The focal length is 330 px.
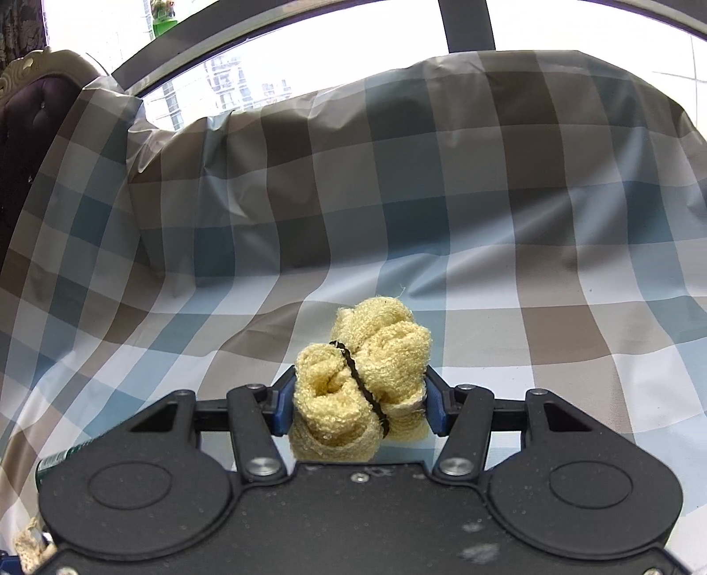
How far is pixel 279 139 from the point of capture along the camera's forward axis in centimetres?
33.4

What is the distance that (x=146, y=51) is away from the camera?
1.424 ft

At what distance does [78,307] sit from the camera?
363mm

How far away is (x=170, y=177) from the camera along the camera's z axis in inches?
14.34

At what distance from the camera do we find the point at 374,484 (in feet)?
0.174

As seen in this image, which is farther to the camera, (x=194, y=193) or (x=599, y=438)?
(x=194, y=193)

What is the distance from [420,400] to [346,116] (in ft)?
0.957

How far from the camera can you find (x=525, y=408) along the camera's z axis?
0.262 feet

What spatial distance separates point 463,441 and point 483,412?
0.055ft

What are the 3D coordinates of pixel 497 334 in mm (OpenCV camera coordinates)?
(104, 34, 238)

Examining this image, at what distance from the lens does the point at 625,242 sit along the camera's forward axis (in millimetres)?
247

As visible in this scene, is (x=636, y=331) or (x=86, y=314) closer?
(x=636, y=331)

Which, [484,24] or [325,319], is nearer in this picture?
[325,319]

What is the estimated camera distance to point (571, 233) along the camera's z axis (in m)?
0.267

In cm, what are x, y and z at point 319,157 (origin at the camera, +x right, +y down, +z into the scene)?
(-4.5, -13.9, 32.4)

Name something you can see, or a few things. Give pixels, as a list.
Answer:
- dark padded chair (27, 133)

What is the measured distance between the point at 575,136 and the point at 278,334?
0.348 m

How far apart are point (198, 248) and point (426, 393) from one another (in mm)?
375
